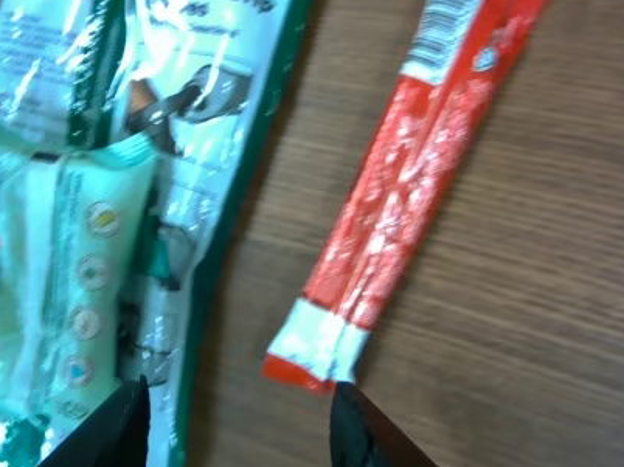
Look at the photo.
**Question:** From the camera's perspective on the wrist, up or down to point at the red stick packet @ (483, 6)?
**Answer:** up

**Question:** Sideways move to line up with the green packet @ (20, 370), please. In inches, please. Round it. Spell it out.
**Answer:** three inches to the left

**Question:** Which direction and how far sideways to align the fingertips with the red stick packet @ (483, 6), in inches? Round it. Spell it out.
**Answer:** three inches to the right

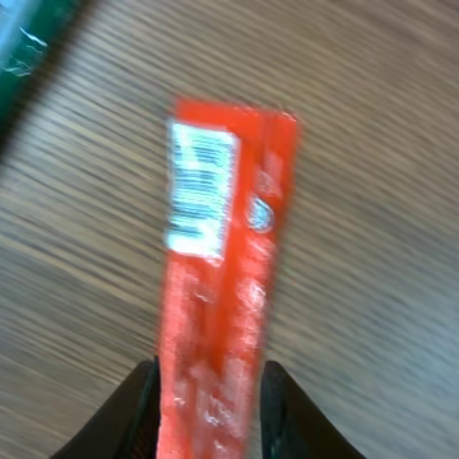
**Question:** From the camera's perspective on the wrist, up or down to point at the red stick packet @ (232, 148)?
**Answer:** up

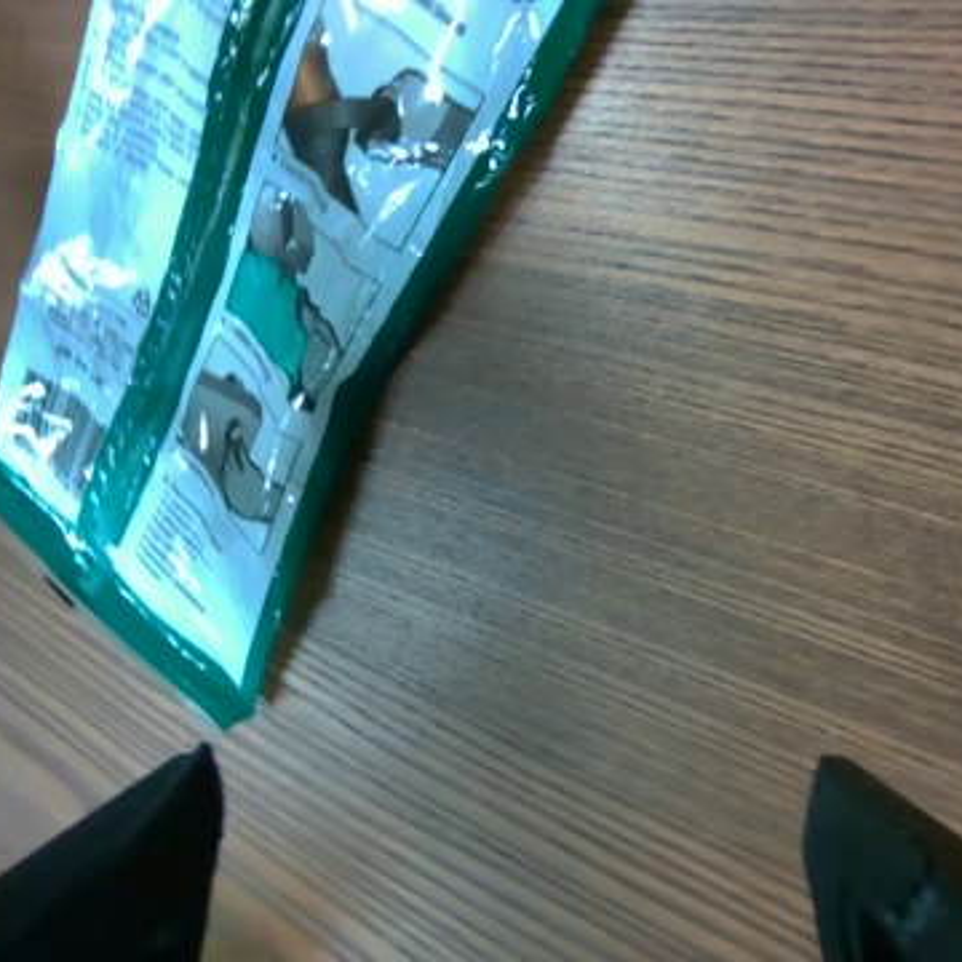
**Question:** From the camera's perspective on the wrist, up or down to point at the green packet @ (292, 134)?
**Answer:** up

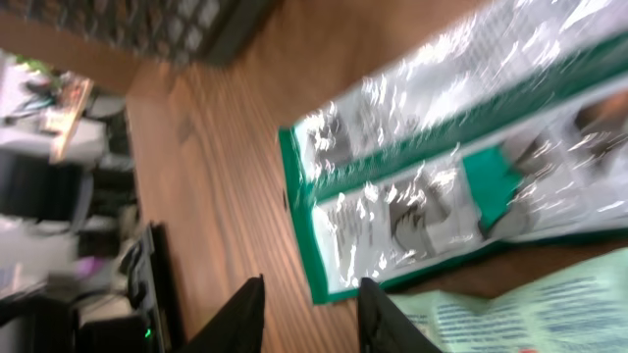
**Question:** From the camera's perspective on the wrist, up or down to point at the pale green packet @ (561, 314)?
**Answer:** down

